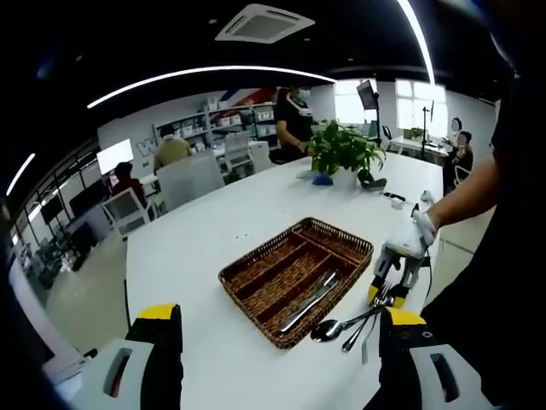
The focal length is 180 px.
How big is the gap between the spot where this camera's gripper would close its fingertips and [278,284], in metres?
0.327

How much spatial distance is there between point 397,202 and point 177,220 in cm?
104.6

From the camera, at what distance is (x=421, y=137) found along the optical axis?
2.714 metres

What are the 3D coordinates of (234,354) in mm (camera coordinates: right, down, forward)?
(-99, 272, 283)

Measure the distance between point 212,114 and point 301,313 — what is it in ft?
17.645

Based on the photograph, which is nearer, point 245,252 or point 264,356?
point 264,356

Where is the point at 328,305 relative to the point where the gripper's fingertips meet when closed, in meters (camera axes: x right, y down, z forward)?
(0.097, 0.124, 0.211)

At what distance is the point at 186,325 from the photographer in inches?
13.25

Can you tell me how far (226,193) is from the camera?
1030mm

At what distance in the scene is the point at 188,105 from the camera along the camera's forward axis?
3.713 metres

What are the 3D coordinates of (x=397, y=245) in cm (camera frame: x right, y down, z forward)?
(17.7, 3.8, 23.8)

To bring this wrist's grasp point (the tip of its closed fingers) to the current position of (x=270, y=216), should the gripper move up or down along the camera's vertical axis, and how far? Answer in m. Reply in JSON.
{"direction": "up", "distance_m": 0.068}

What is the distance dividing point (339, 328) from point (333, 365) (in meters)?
0.081

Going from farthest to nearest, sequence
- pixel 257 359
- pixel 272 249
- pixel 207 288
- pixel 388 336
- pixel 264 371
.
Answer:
pixel 272 249, pixel 207 288, pixel 257 359, pixel 264 371, pixel 388 336

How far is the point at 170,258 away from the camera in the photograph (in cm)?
55.9

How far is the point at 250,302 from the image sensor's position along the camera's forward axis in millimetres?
394

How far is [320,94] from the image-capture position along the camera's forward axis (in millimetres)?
5161

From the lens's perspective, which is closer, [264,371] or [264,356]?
[264,371]

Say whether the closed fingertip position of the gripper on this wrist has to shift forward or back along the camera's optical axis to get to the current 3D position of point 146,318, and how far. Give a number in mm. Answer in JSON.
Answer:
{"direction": "back", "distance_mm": 60}

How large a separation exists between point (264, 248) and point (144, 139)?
5029 millimetres

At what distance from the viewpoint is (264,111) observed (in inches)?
196.67

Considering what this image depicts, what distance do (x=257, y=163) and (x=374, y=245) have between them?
9.442 feet

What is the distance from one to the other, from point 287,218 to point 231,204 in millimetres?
330

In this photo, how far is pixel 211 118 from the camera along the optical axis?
4.194 m

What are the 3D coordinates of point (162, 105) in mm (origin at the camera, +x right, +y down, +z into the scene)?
(-3201, -3060, 3233)

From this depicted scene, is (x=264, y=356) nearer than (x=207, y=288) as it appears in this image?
Yes

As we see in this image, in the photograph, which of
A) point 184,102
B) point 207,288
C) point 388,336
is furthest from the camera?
point 184,102
